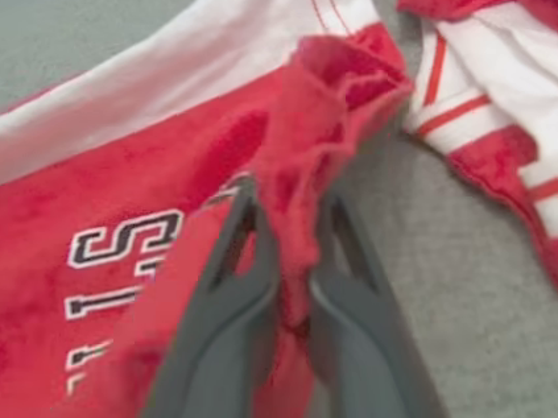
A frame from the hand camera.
Input: What depth would a depth sensor at the camera report for pixel (213, 86), in centimeters? Leave out the unit.
Output: 18.7
Input: What depth would a depth sensor at the camera report for pixel (34, 141), in centimeters? Leave out the unit.
Output: 18.4
Input: What depth would a depth sensor at the camera report for pixel (424, 181), in centimeters? Leave out the unit.
Output: 16.8
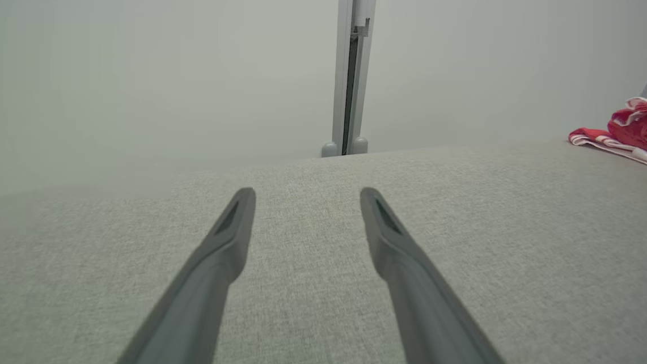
Input: What depth would a depth sensor at the camera report for pixel (263, 362), in centimeters? Leave out the unit.
Output: 12.7
Input: What depth would a depth sensor at the camera report for pixel (358, 146), in centimeters? Leave out the unit.
Output: 73.3
Input: What depth would a depth sensor at the camera report for pixel (194, 288), in centimeters? Leave out the unit.
Output: 6.7
